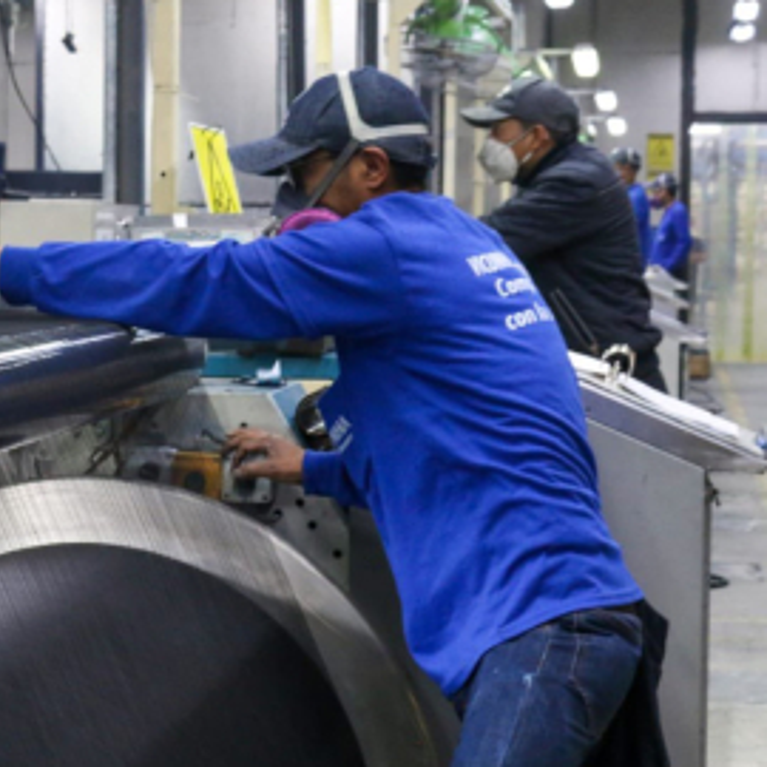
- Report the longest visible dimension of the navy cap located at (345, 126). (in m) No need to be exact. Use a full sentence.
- Measured along its longest side, the navy cap located at (345, 126) is about 0.3 m.
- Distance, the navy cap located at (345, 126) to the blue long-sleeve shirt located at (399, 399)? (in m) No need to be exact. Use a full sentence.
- The segment joining the navy cap located at (345, 126) and the blue long-sleeve shirt located at (399, 399) has a length of 0.4 m.
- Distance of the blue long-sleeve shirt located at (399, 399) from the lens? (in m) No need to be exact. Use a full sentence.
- By my estimate, the blue long-sleeve shirt located at (399, 399) is 3.3 m from the camera.
